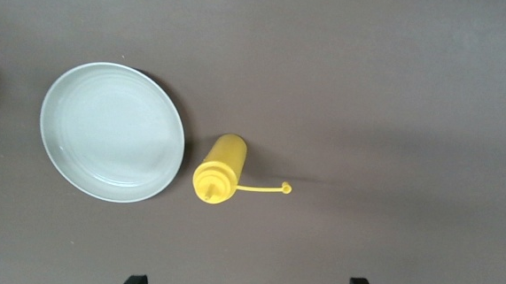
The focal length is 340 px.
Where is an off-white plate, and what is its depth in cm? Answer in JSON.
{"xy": [111, 128], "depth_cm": 48.5}
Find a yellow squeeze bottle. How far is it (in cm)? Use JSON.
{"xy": [217, 174], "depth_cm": 35.3}
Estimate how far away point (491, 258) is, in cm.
55.4
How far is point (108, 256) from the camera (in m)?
0.56
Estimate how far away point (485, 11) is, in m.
0.44
